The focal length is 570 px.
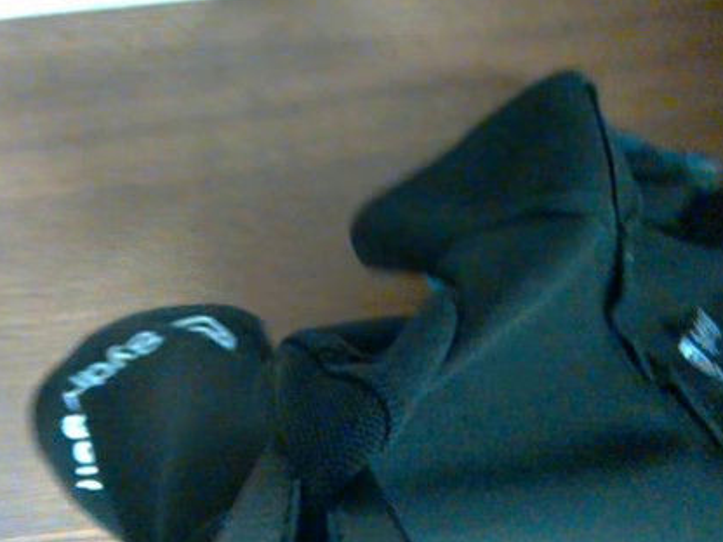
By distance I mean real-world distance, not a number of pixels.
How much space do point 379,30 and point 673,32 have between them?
0.26 m

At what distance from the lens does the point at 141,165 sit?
41.6cm

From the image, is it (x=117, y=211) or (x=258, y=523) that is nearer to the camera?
(x=258, y=523)

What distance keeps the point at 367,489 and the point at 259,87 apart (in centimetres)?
41.3

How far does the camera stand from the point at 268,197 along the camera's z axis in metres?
0.43

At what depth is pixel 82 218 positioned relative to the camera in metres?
0.41

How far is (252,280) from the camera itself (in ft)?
1.37

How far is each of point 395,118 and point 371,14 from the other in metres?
0.09

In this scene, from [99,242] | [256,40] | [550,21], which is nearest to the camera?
[99,242]

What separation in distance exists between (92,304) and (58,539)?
164mm

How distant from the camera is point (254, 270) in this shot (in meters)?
0.42

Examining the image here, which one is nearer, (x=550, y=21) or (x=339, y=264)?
(x=339, y=264)

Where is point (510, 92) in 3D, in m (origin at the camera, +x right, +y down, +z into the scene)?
(0.120, -0.146, 0.469)

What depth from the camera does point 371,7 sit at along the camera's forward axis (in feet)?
1.51

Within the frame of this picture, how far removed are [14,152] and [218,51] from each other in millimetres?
175

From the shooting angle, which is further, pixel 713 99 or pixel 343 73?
pixel 713 99

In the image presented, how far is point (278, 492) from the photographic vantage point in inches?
2.75

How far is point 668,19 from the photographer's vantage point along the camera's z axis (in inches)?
19.72

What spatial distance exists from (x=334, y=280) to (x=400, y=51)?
0.20 m

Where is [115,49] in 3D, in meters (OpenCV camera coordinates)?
(-0.194, -0.175, 0.423)

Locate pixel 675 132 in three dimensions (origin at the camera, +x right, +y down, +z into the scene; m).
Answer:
(0.259, -0.115, 0.488)

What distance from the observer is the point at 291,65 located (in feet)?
1.46

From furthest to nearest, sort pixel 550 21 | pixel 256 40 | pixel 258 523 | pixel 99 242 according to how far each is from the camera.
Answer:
pixel 550 21
pixel 256 40
pixel 99 242
pixel 258 523
